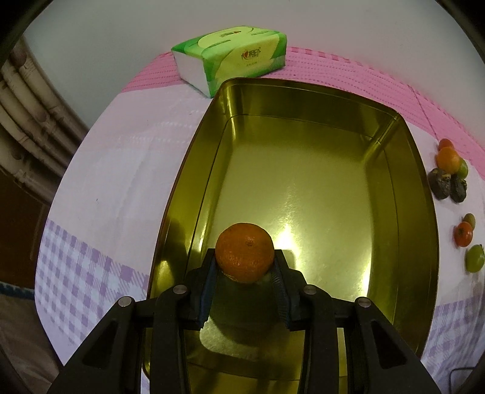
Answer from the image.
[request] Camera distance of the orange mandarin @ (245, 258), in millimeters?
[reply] 97 millimeters
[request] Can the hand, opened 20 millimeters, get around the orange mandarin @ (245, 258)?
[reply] no
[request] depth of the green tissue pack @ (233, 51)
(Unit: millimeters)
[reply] 159 millimeters
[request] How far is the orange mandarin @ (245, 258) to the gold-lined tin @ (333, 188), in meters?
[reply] 0.098 meters
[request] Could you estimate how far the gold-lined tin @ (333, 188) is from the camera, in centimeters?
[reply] 14.3 centimeters
